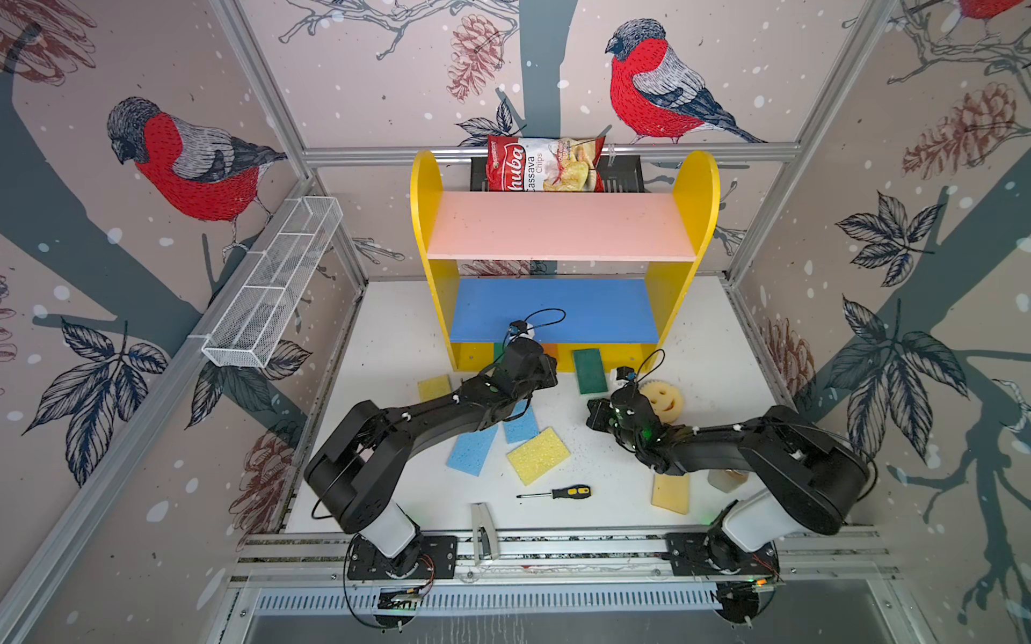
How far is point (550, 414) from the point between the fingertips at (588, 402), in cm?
9.6
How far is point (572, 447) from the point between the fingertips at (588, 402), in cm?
11.1
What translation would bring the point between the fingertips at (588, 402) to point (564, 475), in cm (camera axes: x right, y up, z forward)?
-6.6, -14.1, -7.7
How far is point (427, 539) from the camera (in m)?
0.762
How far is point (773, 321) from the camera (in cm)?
108.7
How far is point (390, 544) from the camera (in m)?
0.604
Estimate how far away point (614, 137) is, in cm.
92.7
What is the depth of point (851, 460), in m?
0.468
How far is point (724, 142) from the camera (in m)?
0.944
